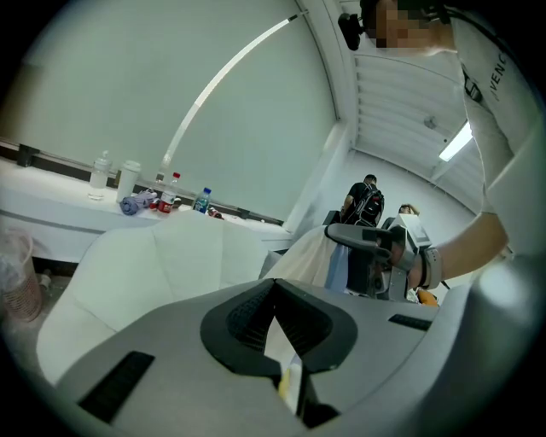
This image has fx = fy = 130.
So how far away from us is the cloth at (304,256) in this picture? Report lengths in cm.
Approximately 19.2 centimeters
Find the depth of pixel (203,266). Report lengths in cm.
Approximately 38.3 centimeters
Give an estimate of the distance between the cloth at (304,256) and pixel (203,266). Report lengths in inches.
Approximately 13.9 inches
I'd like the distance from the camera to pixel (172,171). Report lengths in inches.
Approximately 25.0 inches
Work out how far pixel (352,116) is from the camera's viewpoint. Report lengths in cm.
Approximately 181.4 centimeters
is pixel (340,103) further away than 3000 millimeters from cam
No
